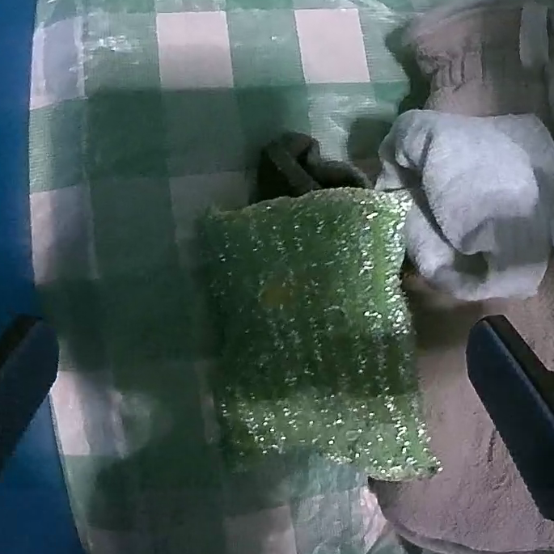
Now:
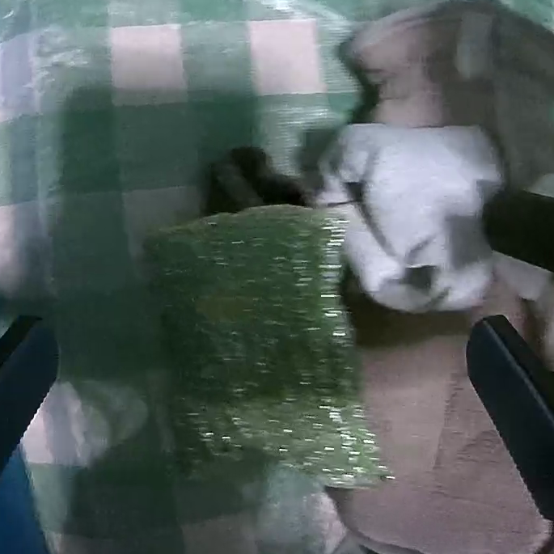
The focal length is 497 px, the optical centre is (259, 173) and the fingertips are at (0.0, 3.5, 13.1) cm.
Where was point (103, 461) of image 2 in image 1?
[143, 452]
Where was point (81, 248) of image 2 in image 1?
[126, 234]
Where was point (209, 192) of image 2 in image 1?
[258, 179]
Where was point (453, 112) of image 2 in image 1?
[506, 101]
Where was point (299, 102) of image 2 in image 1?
[347, 91]
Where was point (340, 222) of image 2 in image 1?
[402, 205]
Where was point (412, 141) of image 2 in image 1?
[469, 128]
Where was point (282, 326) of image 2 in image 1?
[342, 312]
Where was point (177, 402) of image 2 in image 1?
[226, 391]
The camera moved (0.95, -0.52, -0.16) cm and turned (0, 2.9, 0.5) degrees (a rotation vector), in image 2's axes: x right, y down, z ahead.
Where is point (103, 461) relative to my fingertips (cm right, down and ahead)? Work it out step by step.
Match in image 1: (143, 452)
Lens distortion: too large to triangulate
Estimated depth ≈ 16.4 cm
Right of the camera ≈ -6.1 cm
Down from the camera ≈ 11.3 cm
Offset = (right, down, depth) − fingertips = (-6.1, 11.3, 16.4) − (0.0, 3.5, 13.1) = (-6.1, 7.8, 3.3) cm
Is that point where the fingertips would close? no
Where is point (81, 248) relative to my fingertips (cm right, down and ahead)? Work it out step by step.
Match in image 1: (126, 234)
Lens distortion: too large to triangulate
Estimated depth ≈ 17.8 cm
Right of the camera ≈ -6.8 cm
Down from the camera ≈ 2.8 cm
Offset = (right, down, depth) − fingertips = (-6.8, 2.8, 17.8) − (0.0, 3.5, 13.1) = (-6.8, -0.7, 4.7) cm
Is that point where the fingertips would close? no
